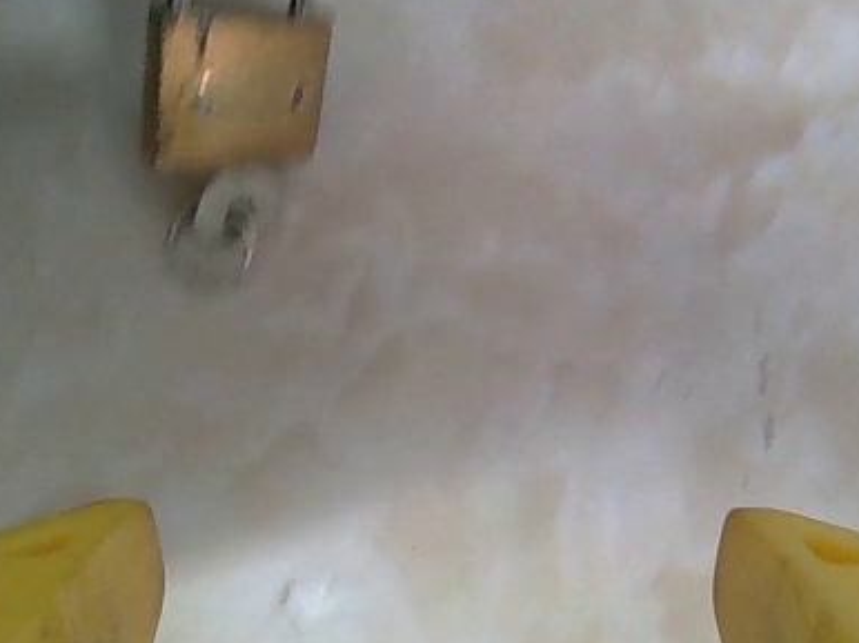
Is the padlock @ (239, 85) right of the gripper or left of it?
Left, judging by the image.
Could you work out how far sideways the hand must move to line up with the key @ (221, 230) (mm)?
Close to 40 mm left.
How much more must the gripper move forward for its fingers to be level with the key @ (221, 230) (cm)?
Close to 7.4 cm.
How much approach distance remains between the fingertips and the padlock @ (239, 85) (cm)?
Approximately 6.9 cm.
